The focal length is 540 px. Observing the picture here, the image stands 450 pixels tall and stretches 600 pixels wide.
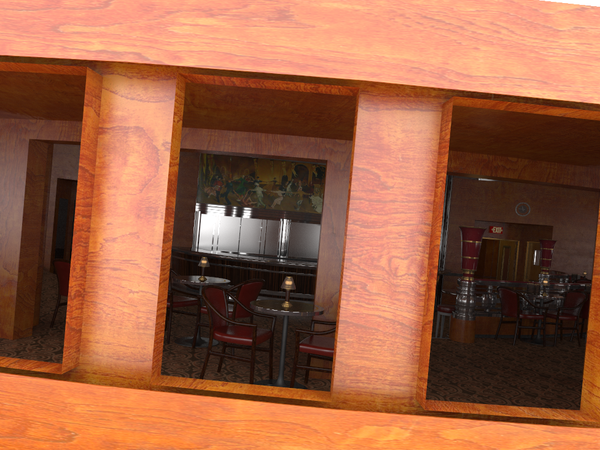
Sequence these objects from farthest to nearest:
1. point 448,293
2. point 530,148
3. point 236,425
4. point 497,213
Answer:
point 497,213 → point 448,293 → point 530,148 → point 236,425

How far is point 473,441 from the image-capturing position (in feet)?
8.00

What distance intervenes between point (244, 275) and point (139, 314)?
937 centimetres

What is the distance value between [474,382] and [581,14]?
3.95 m

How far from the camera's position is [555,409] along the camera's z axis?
2669 mm

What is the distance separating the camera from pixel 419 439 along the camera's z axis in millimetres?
2427

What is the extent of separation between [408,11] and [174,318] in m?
5.95

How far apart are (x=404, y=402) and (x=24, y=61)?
2.53 m

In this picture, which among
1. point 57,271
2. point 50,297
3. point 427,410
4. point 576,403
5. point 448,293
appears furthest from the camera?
point 448,293

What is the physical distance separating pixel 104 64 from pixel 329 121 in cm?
200

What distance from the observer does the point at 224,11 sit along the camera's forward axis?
2.44 m

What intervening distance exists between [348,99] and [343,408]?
194cm

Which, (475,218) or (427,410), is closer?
(427,410)

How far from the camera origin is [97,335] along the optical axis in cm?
268

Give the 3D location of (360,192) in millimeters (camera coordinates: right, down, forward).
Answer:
(294, -157, 2637)

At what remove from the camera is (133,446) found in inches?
96.0

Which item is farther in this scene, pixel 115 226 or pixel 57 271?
pixel 57 271

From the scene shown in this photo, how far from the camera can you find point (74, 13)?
2485 mm

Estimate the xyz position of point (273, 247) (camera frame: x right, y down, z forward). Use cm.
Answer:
(-72, 60, 1475)

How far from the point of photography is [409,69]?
2.43 metres

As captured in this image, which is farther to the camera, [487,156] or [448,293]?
[448,293]

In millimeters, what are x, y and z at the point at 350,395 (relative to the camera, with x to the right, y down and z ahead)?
(245, 826, 2632)

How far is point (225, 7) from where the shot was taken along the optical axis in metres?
2.44
